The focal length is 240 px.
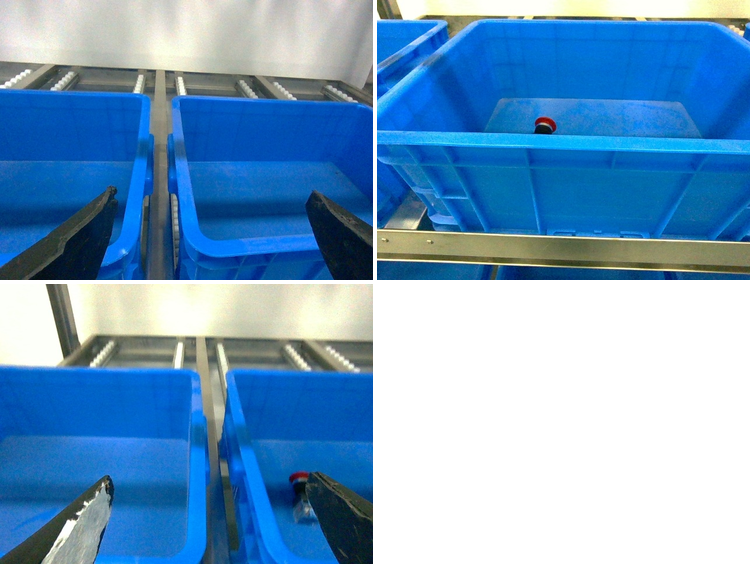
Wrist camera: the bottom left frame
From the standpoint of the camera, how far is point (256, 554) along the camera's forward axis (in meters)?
0.23

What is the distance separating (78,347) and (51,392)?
492mm

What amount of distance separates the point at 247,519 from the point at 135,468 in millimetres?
240

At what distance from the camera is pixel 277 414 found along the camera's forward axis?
0.45 m

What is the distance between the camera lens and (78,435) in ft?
1.58

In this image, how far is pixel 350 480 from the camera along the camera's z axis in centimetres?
43.4

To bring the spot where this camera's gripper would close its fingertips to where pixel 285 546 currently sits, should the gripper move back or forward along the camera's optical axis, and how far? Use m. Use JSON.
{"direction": "forward", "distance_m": 0.073}

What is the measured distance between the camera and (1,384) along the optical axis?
41.1 centimetres

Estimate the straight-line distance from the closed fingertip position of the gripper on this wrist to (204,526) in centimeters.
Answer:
9.9

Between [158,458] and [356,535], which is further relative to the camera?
[158,458]

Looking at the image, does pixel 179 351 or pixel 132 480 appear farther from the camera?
pixel 179 351

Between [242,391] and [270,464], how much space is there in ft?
0.49

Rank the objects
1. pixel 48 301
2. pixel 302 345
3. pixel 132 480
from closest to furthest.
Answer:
pixel 132 480, pixel 48 301, pixel 302 345

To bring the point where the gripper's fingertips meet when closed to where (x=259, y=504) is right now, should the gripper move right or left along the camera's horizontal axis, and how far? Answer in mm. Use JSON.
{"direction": "right", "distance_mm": 48}

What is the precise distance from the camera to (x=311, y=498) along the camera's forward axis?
0.324ft

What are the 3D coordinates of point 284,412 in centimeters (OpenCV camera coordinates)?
(17.3, -3.6, 45.0)

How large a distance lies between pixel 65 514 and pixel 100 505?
14 mm

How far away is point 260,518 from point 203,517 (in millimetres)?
45

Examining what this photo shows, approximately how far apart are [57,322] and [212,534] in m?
0.86

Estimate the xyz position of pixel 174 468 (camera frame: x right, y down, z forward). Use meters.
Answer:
(-0.033, 0.067, 0.425)

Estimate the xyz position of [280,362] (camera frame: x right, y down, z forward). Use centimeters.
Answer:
(34.0, -27.1, 92.1)

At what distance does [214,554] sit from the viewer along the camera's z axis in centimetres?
30.5

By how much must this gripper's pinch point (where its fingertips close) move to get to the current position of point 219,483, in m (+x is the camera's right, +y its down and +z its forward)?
(0.036, 0.065, 0.299)

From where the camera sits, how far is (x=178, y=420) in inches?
17.52

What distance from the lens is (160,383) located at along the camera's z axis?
1.302 feet

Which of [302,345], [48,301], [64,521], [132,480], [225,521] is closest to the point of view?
[64,521]

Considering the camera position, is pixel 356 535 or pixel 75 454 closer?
pixel 356 535
